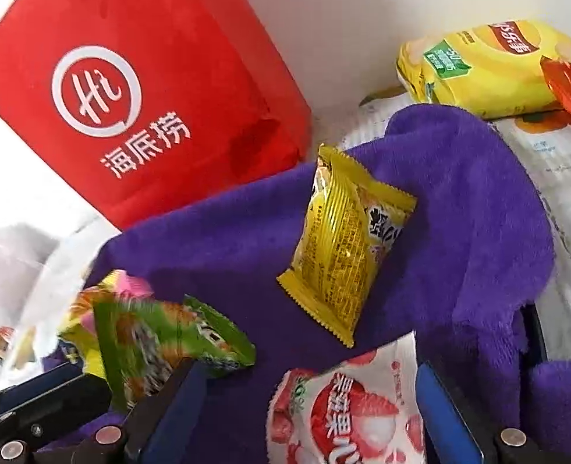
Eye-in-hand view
From the camera, the point at (12, 204) is more distant than the point at (213, 266) by 22.9 centimetres.
From the camera, the point at (327, 102) is more distant than the point at (472, 66) by 14.5 centimetres.
Comparing the point at (50, 48) and the point at (36, 126), the smaller distance from the camera belongs to the point at (50, 48).
The point at (270, 165) lies at roughly 29.4 centimetres from the camera.
The point at (12, 204) lies at a distance from the point at (327, 102) of about 53.7 centimetres.
